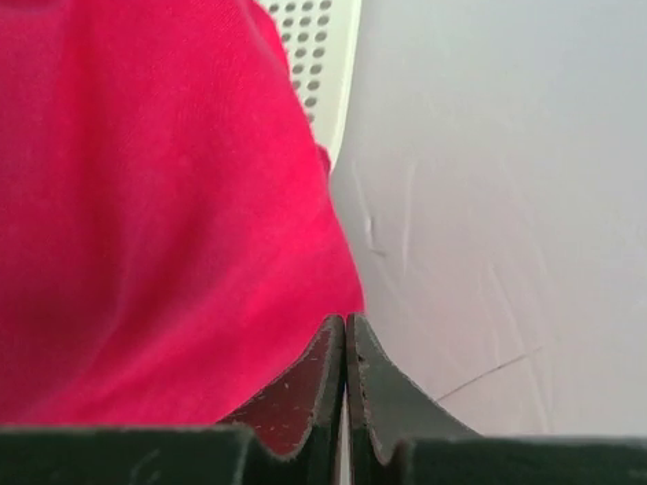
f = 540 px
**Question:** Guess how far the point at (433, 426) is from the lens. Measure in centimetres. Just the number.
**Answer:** 7.4

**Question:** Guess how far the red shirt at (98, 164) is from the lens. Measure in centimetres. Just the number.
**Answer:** 16.2

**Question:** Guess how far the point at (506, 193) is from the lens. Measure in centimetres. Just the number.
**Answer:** 28.8

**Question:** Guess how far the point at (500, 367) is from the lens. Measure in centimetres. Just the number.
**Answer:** 26.7

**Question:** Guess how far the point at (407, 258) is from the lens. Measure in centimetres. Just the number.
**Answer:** 30.8

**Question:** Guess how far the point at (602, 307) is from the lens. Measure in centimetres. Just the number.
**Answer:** 24.9

